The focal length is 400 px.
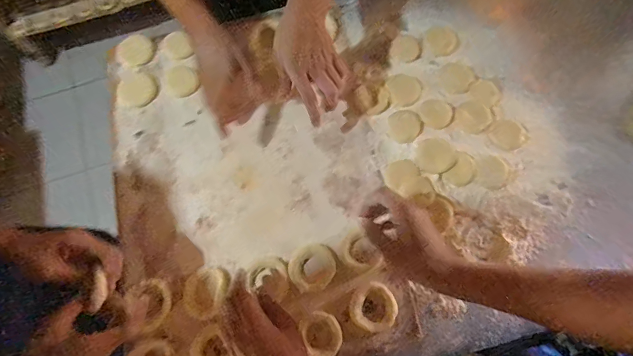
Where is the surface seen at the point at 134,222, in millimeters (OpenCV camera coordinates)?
(-282, 69, 616)

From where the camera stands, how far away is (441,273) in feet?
1.57

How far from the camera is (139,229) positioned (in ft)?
2.01

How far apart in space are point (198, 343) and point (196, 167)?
10.59 inches

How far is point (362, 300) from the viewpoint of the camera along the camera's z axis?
56.9cm

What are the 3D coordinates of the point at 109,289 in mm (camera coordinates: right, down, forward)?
(-259, 140, 499)

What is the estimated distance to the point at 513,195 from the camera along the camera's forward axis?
2.028 feet

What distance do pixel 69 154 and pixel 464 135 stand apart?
190.6 cm

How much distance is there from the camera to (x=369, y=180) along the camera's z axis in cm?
62.4

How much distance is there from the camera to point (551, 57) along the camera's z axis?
2.316 ft

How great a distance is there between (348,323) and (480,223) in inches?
9.83

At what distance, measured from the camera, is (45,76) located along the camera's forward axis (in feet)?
6.22

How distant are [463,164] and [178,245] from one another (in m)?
0.46

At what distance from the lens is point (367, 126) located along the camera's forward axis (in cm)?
65.1

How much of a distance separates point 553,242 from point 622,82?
11.54 inches

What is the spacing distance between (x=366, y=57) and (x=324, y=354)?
1.577ft

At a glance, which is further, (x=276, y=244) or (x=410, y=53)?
(x=410, y=53)

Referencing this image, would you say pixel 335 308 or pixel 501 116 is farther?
pixel 501 116

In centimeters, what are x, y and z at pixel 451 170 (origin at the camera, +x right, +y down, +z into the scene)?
(20.9, -1.2, 61.7)

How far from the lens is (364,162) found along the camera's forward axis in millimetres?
634
